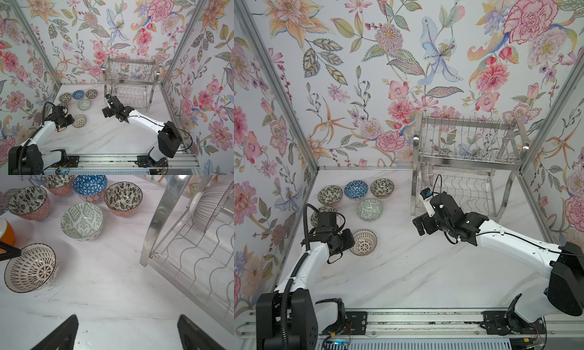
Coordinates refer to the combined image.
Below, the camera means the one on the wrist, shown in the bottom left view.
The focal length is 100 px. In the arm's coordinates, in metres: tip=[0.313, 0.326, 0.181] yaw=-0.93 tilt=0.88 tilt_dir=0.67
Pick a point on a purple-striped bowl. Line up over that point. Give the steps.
Purple-striped bowl: at (211, 205)
Where the gripper would land: (128, 313)
Offset right in the picture ≈ 0.177 m
Offset up in the picture ≈ 0.195 m
Picture right, in the arm's axes = (cos(yaw), sin(yaw)) = (cos(-0.93), sin(-0.93)) = (0.598, -0.802)
Picture up, in the arm's axes = (-sin(yaw), cos(yaw)) = (0.802, 0.598)
Move = offset right × picture right + offset up × picture up = 0.177 × (0.598, -0.802) + 0.195 × (0.802, 0.598) = (0.262, -0.025) m
Target = tip + move = (0.313, 0.326) + (0.262, -0.025) = (0.575, 0.301) m
Length of the move = √(0.262² + (-0.025)²) = 0.263 m
Lined up to begin with (within 0.02 m)? 0.263 ≥ 0.02, so no
